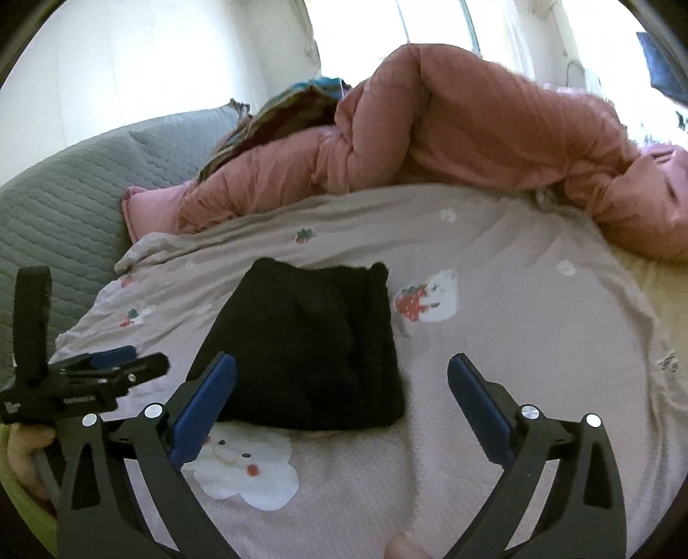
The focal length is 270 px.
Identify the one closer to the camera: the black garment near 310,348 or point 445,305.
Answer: the black garment near 310,348
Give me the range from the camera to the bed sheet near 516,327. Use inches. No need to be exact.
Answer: 9 in
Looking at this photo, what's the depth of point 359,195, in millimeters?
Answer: 562 mm
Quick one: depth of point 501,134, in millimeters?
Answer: 356 mm
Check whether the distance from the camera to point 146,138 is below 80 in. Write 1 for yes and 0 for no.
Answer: 1
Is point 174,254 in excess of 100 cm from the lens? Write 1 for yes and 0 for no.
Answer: 0
